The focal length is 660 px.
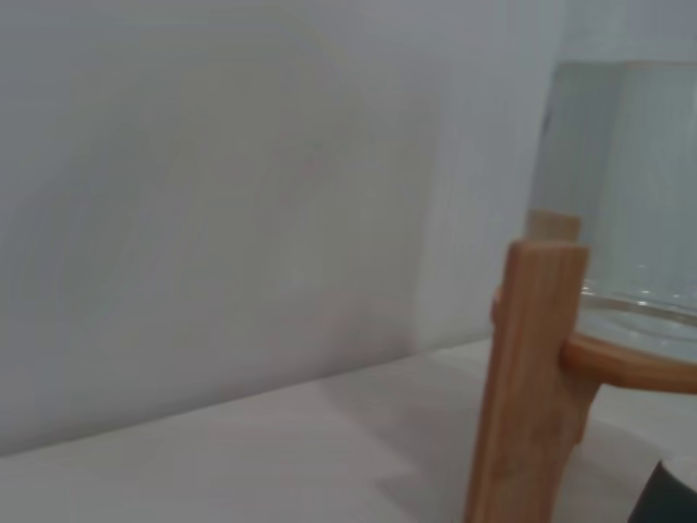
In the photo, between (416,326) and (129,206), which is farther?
(416,326)

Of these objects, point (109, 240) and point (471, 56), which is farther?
point (471, 56)

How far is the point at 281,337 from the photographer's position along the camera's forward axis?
454 mm

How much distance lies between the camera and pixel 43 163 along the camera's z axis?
32.3cm

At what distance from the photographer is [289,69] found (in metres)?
0.399

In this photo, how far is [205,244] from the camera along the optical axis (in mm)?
395

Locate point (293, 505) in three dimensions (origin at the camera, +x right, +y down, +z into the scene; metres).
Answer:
(-0.023, 0.115, 0.320)

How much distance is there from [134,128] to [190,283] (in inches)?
3.83

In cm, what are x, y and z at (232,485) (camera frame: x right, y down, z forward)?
(-5.3, 10.9, 32.9)

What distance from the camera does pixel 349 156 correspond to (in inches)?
17.76

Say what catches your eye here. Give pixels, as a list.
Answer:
- cup (674, 496)

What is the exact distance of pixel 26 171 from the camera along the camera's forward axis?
1.047 feet

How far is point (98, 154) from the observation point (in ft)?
1.113

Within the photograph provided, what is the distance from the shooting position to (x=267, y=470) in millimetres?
346

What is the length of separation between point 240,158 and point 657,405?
0.354 metres

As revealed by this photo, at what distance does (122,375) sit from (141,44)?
18.2 cm

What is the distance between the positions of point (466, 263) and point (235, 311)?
233 mm

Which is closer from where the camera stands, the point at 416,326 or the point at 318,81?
the point at 318,81
